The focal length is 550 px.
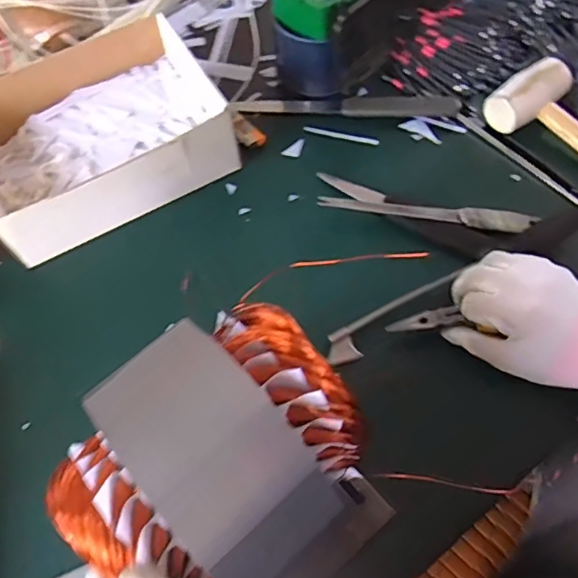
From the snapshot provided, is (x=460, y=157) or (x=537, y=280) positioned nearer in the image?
(x=537, y=280)

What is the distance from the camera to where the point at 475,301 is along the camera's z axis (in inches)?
17.85

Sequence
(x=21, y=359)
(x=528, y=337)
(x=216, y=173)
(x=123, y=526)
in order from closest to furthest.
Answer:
(x=123, y=526)
(x=528, y=337)
(x=21, y=359)
(x=216, y=173)

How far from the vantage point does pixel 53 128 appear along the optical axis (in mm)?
588

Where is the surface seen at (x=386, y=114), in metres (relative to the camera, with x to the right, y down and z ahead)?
(0.107, -0.191, 0.619)

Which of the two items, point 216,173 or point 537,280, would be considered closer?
point 537,280

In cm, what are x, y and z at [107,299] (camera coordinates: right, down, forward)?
(-17.2, 1.0, 51.9)

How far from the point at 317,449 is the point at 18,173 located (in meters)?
0.465

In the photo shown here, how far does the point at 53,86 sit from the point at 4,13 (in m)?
0.119

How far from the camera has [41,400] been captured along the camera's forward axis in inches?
18.86

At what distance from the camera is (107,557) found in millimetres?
251

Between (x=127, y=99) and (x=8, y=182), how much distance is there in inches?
5.99

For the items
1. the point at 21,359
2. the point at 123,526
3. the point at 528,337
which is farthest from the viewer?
the point at 21,359

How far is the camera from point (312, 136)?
0.609 m

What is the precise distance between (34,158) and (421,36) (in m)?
0.442

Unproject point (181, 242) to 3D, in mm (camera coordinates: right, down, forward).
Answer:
(-106, -45, 542)

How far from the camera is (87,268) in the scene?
536mm

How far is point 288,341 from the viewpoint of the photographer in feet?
0.964

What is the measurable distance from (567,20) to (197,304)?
1.701 feet

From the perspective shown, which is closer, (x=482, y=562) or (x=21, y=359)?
(x=21, y=359)

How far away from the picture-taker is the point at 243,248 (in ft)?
1.774

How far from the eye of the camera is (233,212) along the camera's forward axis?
56.3 centimetres

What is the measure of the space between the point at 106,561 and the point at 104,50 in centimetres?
55.5
